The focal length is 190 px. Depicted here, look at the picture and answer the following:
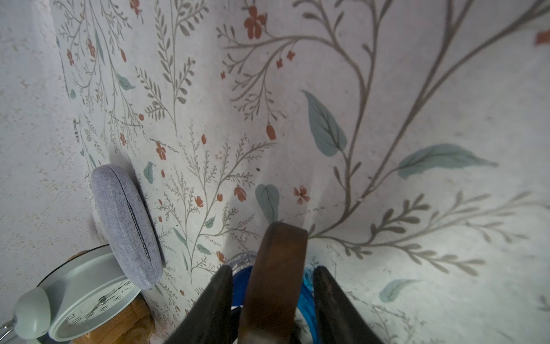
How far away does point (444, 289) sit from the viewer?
3.33 inches

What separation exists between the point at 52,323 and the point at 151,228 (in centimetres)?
13.9

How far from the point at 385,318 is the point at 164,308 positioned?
0.389 m

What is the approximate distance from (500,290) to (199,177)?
0.178 m

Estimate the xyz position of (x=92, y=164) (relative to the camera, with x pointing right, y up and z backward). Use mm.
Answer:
(-307, 6, -327)

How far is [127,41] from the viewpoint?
16.2 centimetres

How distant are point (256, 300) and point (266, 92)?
0.090 metres

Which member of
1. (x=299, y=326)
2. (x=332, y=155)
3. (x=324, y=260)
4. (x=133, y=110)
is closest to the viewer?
(x=332, y=155)

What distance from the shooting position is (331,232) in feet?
0.352

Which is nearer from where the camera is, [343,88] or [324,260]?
[343,88]

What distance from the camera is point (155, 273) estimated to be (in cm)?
25.0

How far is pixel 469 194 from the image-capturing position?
71mm

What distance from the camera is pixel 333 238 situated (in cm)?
10.8

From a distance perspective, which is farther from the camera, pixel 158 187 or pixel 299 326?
pixel 158 187

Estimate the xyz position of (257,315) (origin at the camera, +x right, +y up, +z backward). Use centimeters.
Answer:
(-0.6, -4.9, -6.8)

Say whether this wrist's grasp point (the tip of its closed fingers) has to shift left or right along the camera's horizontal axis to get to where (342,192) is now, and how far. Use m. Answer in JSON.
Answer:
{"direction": "right", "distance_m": 0.035}

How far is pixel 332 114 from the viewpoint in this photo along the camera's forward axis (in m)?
0.089

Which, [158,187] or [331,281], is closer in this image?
[331,281]

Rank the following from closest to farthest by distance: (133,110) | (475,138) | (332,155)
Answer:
(475,138) → (332,155) → (133,110)

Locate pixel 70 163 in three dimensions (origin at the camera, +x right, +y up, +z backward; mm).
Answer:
(-398, 9, -377)

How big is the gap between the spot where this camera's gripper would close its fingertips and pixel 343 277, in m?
0.045

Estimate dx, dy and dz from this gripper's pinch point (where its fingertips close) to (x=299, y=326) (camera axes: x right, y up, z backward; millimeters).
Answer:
(20, -62, -52)

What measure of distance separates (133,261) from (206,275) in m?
0.099

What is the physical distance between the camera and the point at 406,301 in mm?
96

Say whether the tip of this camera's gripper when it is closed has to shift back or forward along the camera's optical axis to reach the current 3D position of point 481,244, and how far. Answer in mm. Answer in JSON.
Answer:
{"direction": "back", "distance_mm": 22}

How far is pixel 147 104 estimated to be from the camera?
17.3 cm

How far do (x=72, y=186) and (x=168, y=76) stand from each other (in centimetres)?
44.4
